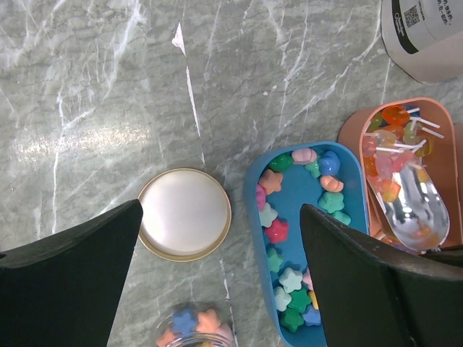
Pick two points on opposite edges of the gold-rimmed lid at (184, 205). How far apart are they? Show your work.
True size ≈ 8.6 cm
Endpoints: (184, 168), (185, 261)
Apparent size = sqrt((185 - 184)^2 + (261 - 168)^2) = 93 px
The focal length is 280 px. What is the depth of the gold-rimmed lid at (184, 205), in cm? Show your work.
Distance = focal length * true size / apparent size = 280 * 8.6 / 93 = 25.9 cm
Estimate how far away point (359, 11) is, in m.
0.277
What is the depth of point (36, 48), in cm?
22.5
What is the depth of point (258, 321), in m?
0.290
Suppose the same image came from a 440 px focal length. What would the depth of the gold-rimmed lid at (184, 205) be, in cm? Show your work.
Distance = focal length * true size / apparent size = 440 * 8.6 / 93 = 40.7 cm
